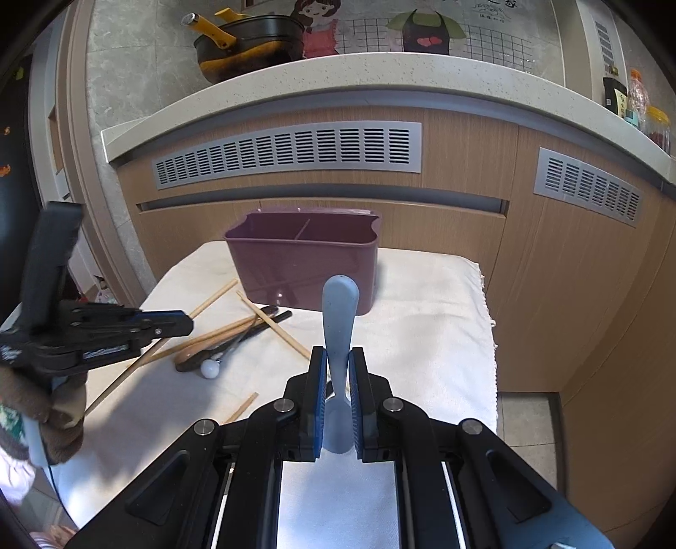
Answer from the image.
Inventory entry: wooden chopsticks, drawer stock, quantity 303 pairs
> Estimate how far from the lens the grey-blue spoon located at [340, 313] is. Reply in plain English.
The estimated depth of the grey-blue spoon located at [340, 313] from the camera is 0.107 meters.
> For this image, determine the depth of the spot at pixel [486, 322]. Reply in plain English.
The camera depth at the spot at pixel [486, 322] is 0.290 meters.
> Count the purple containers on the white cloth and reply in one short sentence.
There is one purple container on the white cloth.
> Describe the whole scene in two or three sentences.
A table covered with a white cloth stands in front of wooden cabinets with a pale countertop. On the cloth are a purple divided container and a loose pile of chopsticks and other utensils. A black gripper in the foreground holds a blue-grey utensil, and a gloved hand with another black device is at the left.
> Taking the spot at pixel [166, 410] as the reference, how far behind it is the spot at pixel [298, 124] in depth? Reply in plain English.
Taking the spot at pixel [166, 410] as the reference, the spot at pixel [298, 124] is farther away by 0.131 meters.
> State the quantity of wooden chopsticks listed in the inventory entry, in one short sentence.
The entry lists 303 pairs of wooden chopsticks.
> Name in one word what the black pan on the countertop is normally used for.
Cooking
